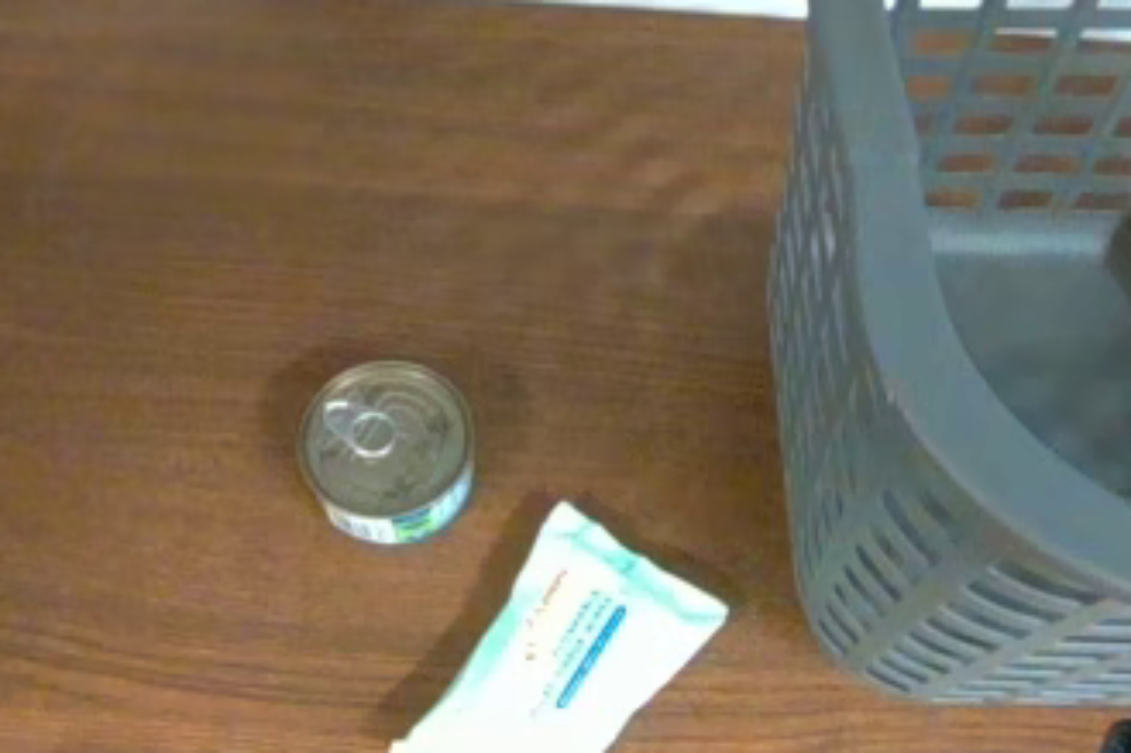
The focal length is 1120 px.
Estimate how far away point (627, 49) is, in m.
0.639
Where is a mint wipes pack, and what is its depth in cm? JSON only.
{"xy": [599, 627], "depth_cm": 45.0}
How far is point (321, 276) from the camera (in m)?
0.562
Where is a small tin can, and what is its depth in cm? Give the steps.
Location: (386, 431)
Endpoints: (386, 362), (386, 541)
Span in pixels = 541 - 362 = 179 px
True span ≈ 7.9 cm
Depth = focal length * true span / span in pixels = 1120 * 7.9 / 179 = 49.4 cm
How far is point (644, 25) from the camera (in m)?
0.648
